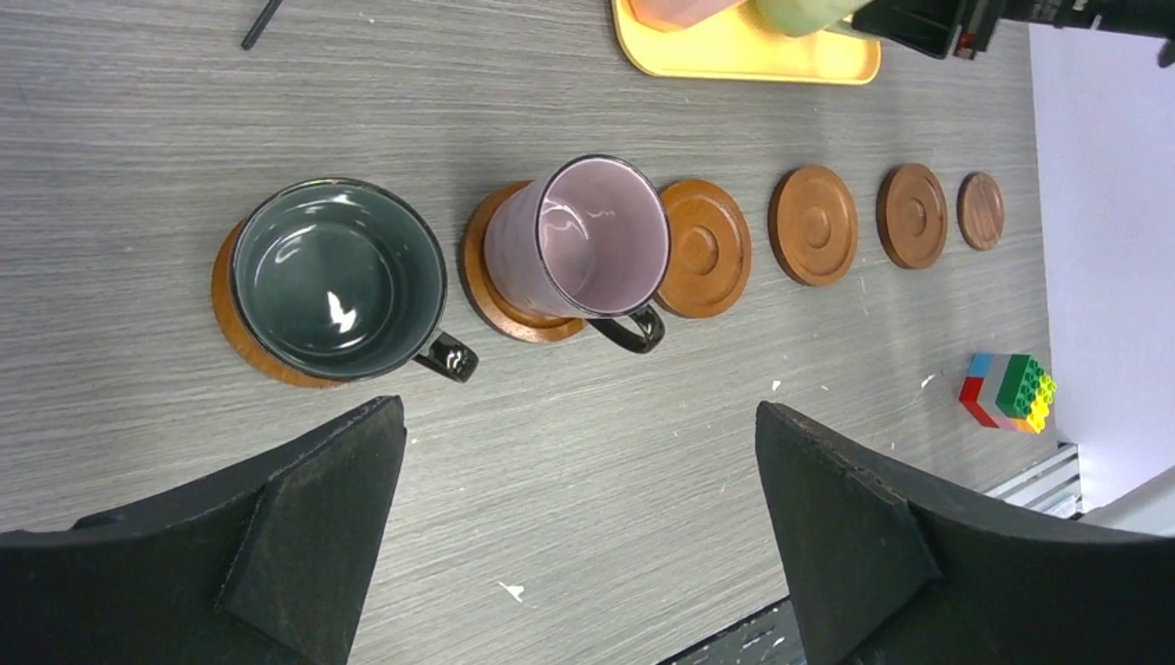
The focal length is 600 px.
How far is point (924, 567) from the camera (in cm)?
7.4
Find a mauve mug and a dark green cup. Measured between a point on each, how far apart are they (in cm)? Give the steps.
Mauve mug: at (577, 234), depth ≈ 41.0 cm
Dark green cup: at (336, 270), depth ≈ 33.4 cm
Gap in the image plane ≈ 13.8 cm
Depth gap = 41.0 − 33.4 = 7.6 cm
Distance = √(gap in the image plane² + depth gap²) = √(13.8² + 7.6²) = 15.8 cm
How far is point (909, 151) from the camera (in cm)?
62.7
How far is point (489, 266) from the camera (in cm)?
37.2
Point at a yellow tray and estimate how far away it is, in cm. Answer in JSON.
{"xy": [723, 49], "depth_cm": 49.5}
